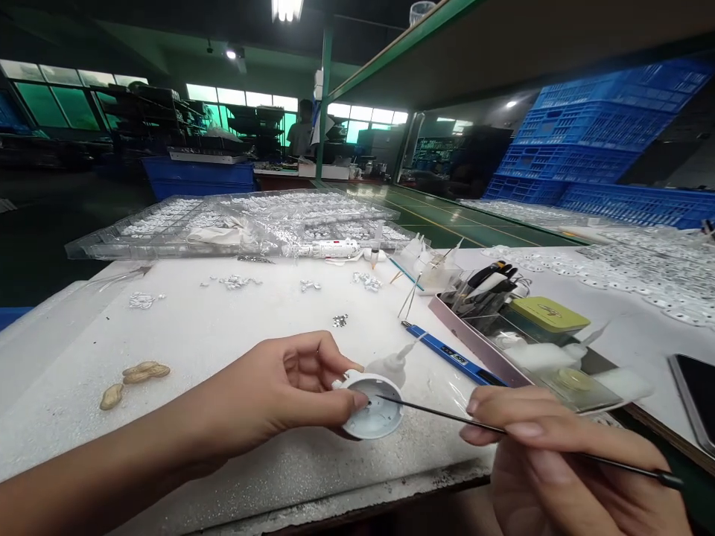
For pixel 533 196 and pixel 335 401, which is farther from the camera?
pixel 533 196

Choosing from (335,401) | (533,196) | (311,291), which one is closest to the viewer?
(335,401)

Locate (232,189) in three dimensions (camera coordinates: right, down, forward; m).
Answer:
(-0.925, -0.771, 1.612)

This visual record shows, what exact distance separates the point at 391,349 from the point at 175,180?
1.894 m

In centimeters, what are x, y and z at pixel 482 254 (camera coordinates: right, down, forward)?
(28.7, -4.3, 58.3)

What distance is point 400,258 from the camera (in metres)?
0.479

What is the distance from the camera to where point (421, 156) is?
6638 mm

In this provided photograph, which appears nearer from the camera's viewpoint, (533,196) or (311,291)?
(311,291)

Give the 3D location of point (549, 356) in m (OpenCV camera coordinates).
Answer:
(0.187, 0.115, 0.256)

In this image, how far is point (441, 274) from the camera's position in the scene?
40.5 centimetres

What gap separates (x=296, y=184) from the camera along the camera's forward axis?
5.610 ft

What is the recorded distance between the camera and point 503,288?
288mm

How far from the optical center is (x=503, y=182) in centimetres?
166.6

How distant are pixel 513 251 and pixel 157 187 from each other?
199.0 cm

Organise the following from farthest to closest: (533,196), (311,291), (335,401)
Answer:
(533,196)
(311,291)
(335,401)

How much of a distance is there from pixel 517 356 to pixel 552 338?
69 mm

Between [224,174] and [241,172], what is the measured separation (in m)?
0.115

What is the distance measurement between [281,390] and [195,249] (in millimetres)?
392

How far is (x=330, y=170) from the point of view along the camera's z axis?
5.897 feet

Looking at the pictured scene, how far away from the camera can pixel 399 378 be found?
0.665ft

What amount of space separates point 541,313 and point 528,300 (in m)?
0.027

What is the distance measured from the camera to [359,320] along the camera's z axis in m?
0.308
